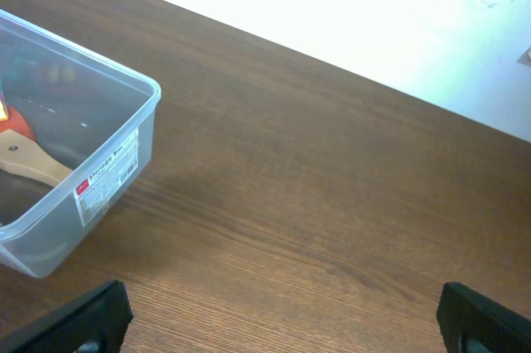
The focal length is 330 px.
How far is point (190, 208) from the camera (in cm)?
34.6
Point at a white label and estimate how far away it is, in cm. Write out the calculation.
Position in the image: (98, 187)
Edges: (78, 210), (138, 143)
Span in pixels = √((138 - 78)² + (210 - 143)²) = 90 px
Real span ≈ 7.9 cm
Distance = focal length · real span / span in pixels = 330 · 7.9 / 90 = 29.0 cm
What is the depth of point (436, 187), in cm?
48.3
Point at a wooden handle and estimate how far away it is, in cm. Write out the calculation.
Position in the image: (20, 158)
Edges: (16, 174), (32, 142)
Span in pixels = √((32 - 16)² + (174 - 142)²) = 36 px
Real span ≈ 3.5 cm
Distance = focal length · real span / span in pixels = 330 · 3.5 / 36 = 32.1 cm
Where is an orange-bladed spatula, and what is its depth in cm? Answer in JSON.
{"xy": [0, 145], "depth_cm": 31.0}
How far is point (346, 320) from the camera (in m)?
0.318
